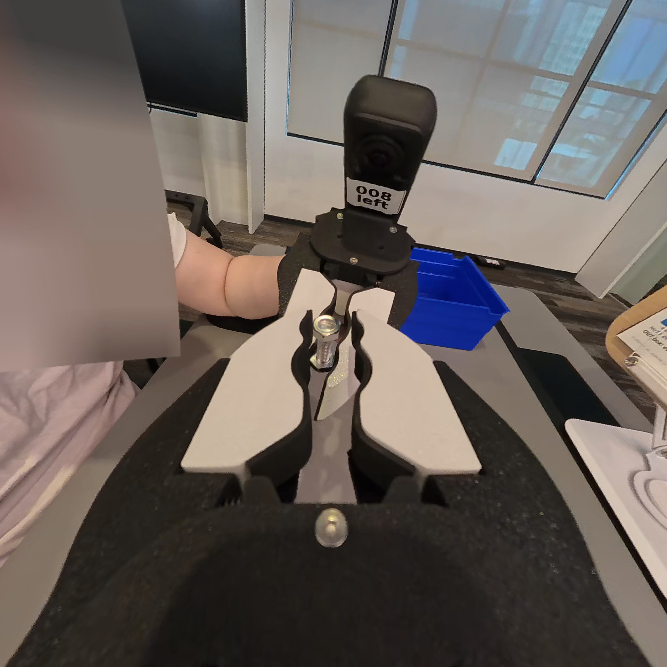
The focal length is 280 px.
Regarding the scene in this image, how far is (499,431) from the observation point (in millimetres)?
71

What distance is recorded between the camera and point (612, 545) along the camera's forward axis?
298 mm

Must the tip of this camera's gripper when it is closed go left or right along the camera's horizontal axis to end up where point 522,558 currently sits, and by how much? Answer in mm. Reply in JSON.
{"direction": "right", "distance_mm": 32}

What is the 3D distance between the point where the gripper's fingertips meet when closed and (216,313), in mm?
350

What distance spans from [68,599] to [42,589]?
0.966 ft

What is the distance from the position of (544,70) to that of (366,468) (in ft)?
10.746

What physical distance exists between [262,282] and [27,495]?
1.055 feet

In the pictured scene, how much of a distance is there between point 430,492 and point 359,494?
0.902 feet

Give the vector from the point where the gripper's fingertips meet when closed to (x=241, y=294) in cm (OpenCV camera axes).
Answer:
(-13.3, -4.7, 26.3)

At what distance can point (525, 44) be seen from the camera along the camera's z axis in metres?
2.033

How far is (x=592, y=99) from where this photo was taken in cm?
219.0

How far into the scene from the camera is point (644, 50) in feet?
6.590

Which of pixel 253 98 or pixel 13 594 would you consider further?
pixel 253 98

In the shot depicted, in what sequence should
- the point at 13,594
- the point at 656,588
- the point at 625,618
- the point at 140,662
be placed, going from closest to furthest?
the point at 140,662 < the point at 13,594 < the point at 625,618 < the point at 656,588

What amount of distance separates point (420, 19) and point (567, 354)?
2691 millimetres

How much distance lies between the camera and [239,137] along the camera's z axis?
228.4cm

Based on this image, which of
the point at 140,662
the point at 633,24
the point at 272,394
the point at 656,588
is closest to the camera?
the point at 140,662

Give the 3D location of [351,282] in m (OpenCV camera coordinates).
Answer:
(0.013, -0.037, 0.204)

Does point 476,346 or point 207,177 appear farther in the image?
point 207,177

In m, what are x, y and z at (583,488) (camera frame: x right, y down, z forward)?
(0.307, 0.190, 0.343)

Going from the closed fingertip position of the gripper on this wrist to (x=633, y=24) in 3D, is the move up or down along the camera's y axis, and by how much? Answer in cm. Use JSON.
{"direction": "up", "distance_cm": 212.6}

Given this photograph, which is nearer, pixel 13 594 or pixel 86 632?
pixel 86 632

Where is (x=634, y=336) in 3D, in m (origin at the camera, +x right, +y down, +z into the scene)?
(0.366, 0.004, 0.340)

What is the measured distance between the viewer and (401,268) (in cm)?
19.0

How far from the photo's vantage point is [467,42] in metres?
2.043

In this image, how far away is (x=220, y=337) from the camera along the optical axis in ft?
1.484

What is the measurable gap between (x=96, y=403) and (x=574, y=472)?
0.596m
